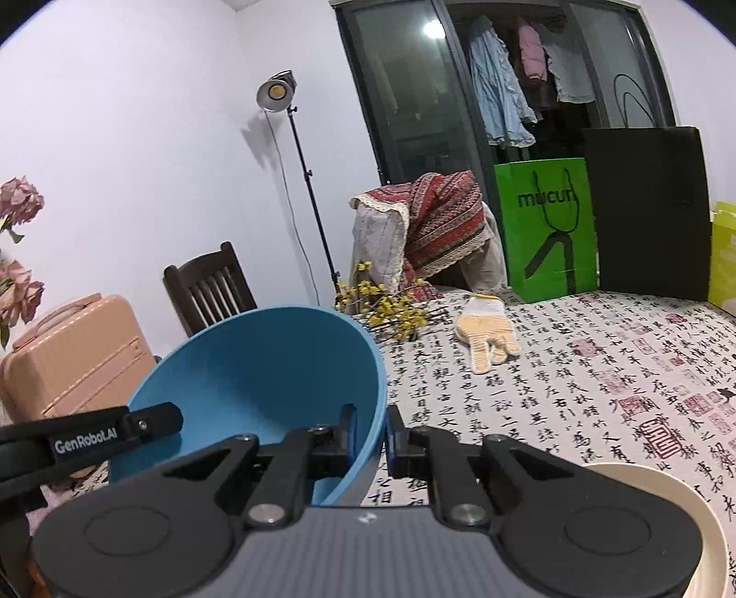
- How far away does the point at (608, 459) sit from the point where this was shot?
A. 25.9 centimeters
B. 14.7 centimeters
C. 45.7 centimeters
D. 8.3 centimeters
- A
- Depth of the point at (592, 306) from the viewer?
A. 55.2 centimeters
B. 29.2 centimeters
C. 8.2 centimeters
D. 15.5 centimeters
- A
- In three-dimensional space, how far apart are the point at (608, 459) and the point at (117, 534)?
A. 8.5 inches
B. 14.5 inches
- B
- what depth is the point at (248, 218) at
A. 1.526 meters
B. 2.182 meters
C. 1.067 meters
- A
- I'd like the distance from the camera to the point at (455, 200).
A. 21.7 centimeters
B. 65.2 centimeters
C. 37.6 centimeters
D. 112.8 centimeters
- D
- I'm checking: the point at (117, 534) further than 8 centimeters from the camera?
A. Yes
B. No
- B
